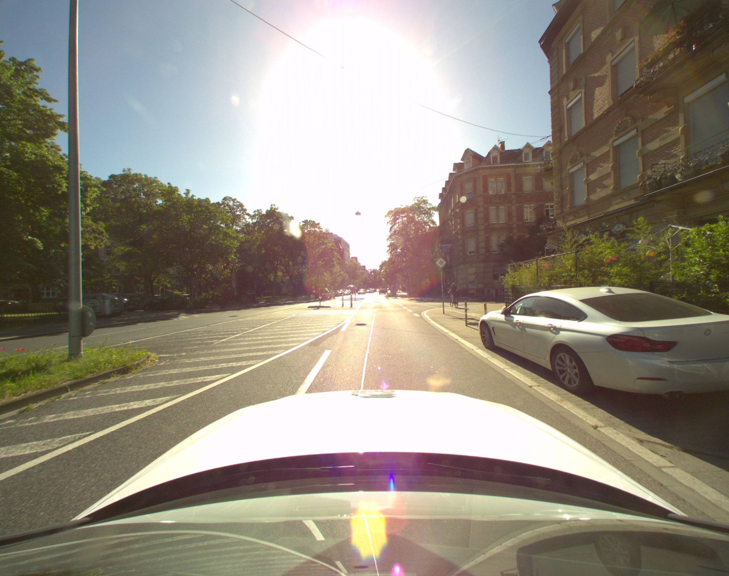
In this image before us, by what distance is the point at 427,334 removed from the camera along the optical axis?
28.6 feet

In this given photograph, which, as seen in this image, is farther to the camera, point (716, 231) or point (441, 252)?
point (441, 252)

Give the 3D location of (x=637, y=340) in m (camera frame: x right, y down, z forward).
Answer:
(3.10, 0.62, 3.15)

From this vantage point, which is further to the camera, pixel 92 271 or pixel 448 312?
pixel 92 271

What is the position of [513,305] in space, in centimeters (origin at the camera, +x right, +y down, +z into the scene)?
(296, 39, 559)

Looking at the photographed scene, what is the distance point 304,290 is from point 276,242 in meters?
26.9

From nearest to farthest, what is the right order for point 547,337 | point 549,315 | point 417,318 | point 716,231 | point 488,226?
point 547,337 < point 549,315 < point 716,231 < point 417,318 < point 488,226

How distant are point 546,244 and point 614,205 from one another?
156 inches

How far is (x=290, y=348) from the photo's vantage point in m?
6.87

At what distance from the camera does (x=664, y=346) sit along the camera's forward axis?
3057 millimetres

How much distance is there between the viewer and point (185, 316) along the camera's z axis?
19.5m

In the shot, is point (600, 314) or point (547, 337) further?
point (547, 337)

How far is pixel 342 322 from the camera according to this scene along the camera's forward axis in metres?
12.1

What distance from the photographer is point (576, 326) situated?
3.84 metres

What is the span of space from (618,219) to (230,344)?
1597cm

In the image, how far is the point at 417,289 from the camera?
50.3 metres

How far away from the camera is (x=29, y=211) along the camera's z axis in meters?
15.6

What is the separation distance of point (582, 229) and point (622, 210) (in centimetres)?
258

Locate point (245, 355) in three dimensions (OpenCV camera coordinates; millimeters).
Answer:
(-2879, 1570, 6300)

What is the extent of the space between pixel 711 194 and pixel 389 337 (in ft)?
36.5

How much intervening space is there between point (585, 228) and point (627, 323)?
13.5m

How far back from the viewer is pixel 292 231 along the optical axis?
4427cm

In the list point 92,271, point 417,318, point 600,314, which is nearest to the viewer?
point 600,314
